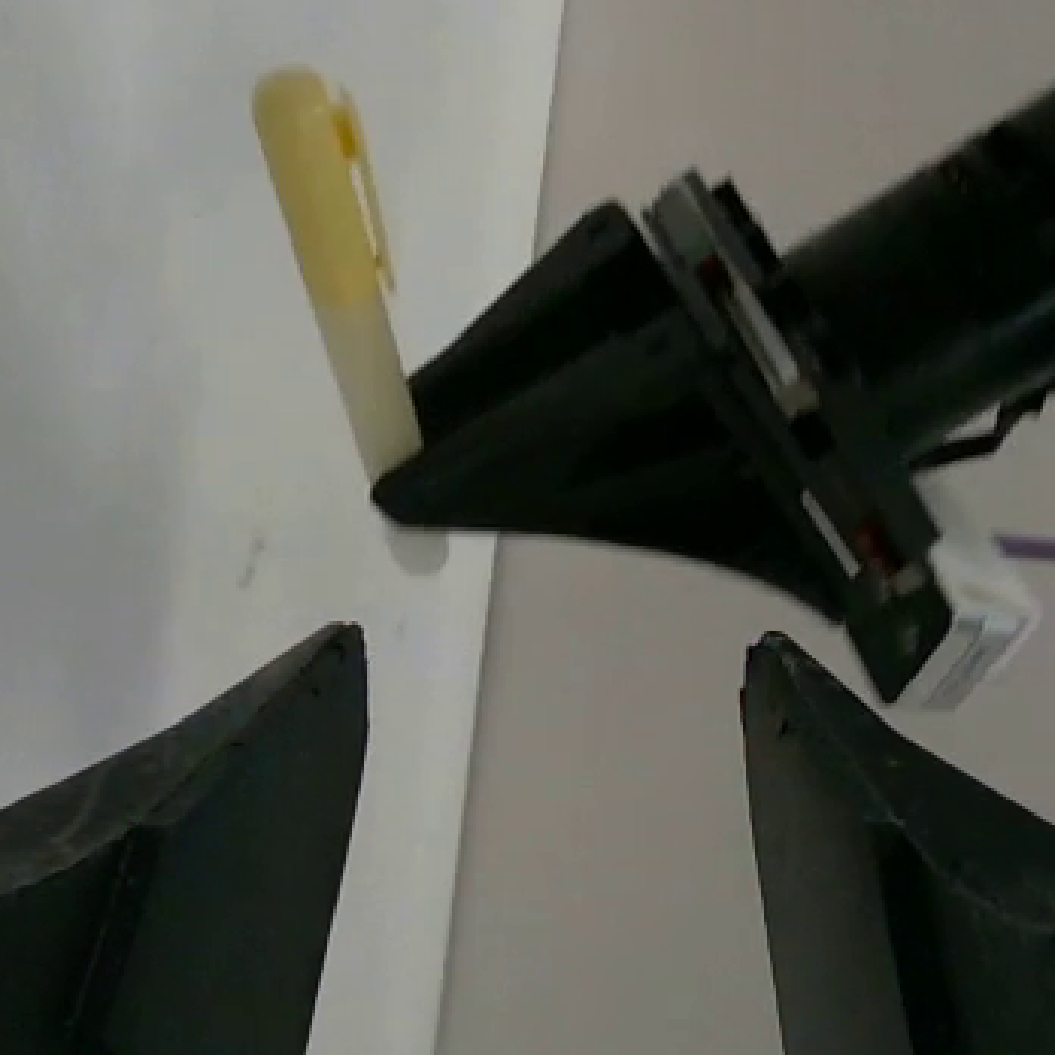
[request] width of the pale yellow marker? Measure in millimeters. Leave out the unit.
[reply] 18
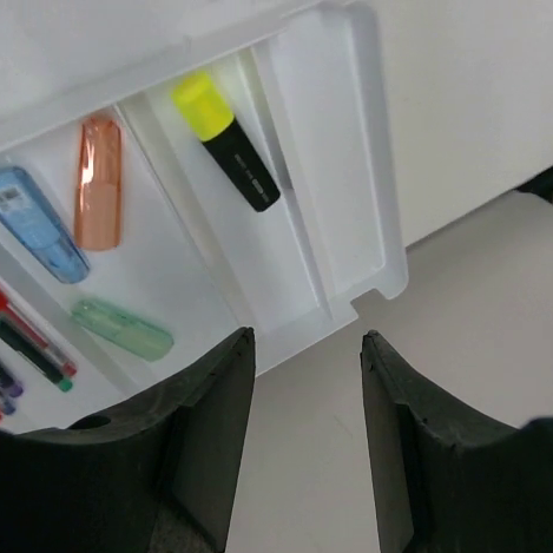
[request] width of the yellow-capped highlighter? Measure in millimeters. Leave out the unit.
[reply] 26
